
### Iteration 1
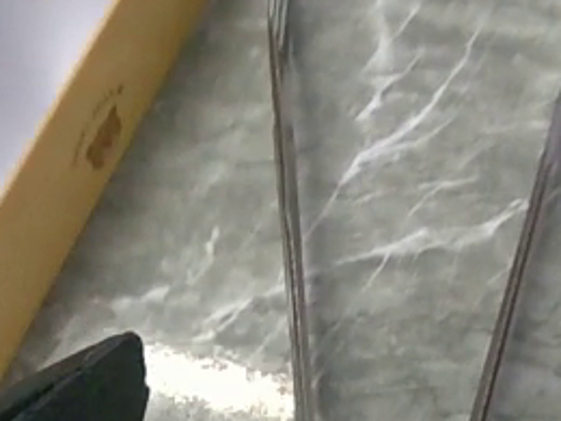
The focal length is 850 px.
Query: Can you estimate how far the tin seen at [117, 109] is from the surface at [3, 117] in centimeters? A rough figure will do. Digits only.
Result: 5
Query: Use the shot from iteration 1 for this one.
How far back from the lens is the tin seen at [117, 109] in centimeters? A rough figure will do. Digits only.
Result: 27
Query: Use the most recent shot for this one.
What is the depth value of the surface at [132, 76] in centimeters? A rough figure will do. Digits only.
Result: 28

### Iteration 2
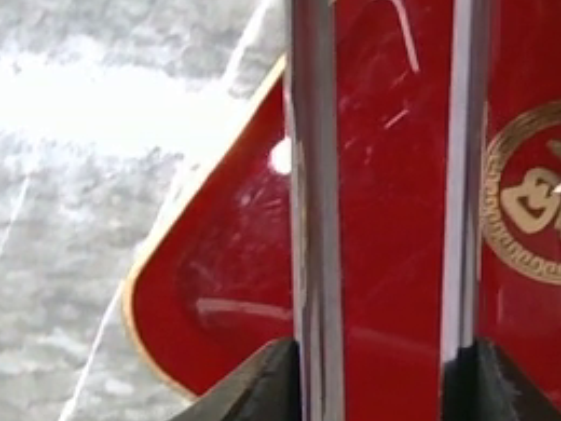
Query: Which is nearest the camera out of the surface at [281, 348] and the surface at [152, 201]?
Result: surface at [281, 348]
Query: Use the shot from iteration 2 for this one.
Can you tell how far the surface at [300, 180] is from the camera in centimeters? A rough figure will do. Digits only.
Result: 16
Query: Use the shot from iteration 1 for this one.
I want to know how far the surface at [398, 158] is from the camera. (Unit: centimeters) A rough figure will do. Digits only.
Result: 28
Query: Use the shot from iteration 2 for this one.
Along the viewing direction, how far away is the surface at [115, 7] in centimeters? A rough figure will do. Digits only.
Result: 25
